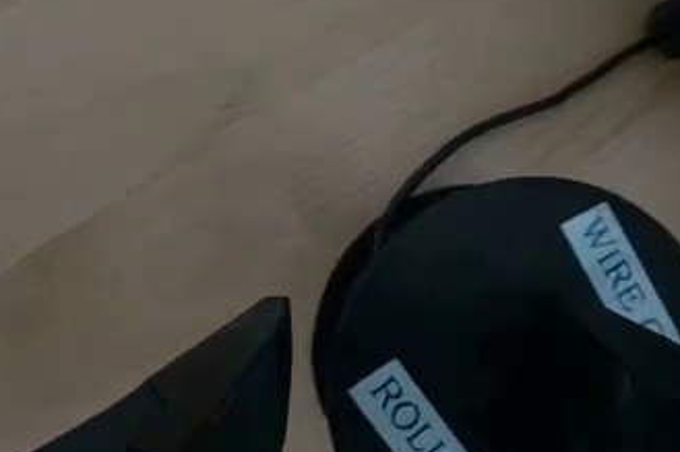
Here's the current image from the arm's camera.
Operator: Where does the spool at (523, 382) sit, left or right, with respect to the gripper?
a. left
b. right
Robot: b
